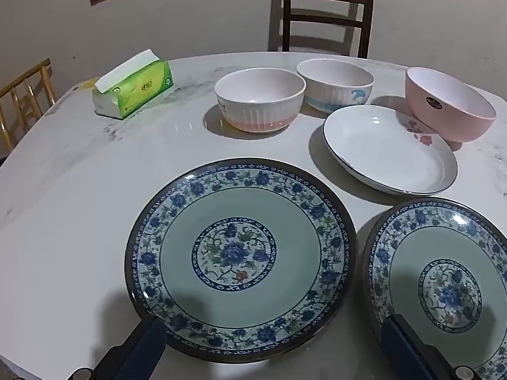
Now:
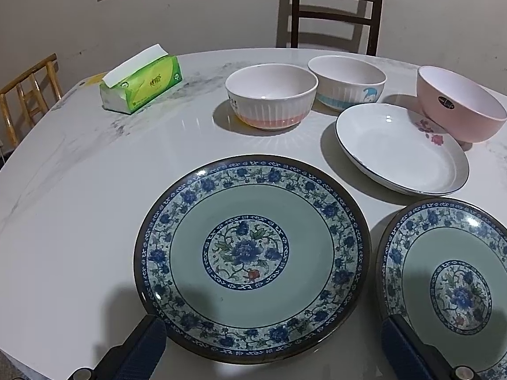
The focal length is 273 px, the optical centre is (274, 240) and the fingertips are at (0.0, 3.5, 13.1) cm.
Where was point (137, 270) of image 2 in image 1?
[128, 272]
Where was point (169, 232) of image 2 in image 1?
[159, 235]
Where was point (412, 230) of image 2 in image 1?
[399, 230]
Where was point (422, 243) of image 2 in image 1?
[410, 243]
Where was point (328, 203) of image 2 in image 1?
[314, 204]
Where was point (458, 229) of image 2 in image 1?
[446, 228]
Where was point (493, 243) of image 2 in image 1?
[482, 241]
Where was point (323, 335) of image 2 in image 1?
[310, 334]
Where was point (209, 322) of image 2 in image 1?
[198, 322]
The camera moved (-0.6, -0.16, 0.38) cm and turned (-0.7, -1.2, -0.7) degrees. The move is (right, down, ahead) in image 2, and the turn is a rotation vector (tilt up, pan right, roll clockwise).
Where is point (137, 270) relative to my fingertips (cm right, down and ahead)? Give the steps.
Match in image 1: (128, 272)
Lens distortion: too large to triangulate
Depth by eye: about 20.3 cm
Right of the camera: about -11.2 cm
Down from the camera: about 2.5 cm
Offset = (right, down, depth) - fingertips = (-11.2, 2.5, 20.3) - (0.0, 3.5, 13.1) = (-11.2, -1.0, 7.2) cm
Would closing now pinch that exact spot? no
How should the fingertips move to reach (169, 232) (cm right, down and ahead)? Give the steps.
Match in image 1: (159, 235)
Lens distortion: small
With the camera's turn undone = (159, 235) rotated by (0.7, 1.2, 0.7) degrees = (166, 230)
Parallax in x = 166 - 169 = -3 px, too small to triangulate
Depth by eye: about 23.5 cm
Right of the camera: about -9.6 cm
Down from the camera: about -0.7 cm
Offset = (right, down, depth) - fingertips = (-9.6, -0.7, 23.5) - (0.0, 3.5, 13.1) = (-9.6, -4.2, 10.4) cm
Would closing now pinch that exact spot? no
